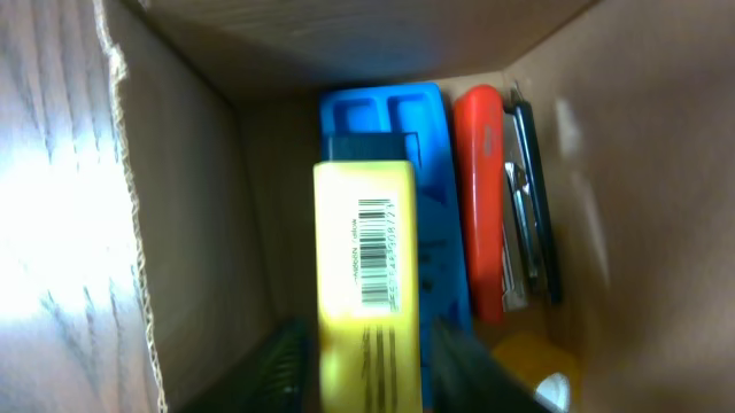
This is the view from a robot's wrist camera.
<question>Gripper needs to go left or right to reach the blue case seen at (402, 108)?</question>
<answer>Hmm, right.</answer>
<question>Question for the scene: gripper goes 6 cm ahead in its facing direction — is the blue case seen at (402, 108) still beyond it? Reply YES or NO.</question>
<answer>YES</answer>
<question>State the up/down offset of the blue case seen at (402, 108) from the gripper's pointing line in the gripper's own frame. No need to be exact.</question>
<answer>4 cm up in the wrist view.</answer>
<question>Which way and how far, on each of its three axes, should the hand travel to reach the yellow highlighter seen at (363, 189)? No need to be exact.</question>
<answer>To get to the yellow highlighter: 0 cm to the right, 4 cm up and 1 cm forward.</answer>
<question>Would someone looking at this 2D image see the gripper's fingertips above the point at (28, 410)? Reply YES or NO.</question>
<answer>YES.</answer>
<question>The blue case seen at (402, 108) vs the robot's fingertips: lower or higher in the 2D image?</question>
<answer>In the 2D image, the blue case seen at (402, 108) appears higher than the robot's fingertips.</answer>
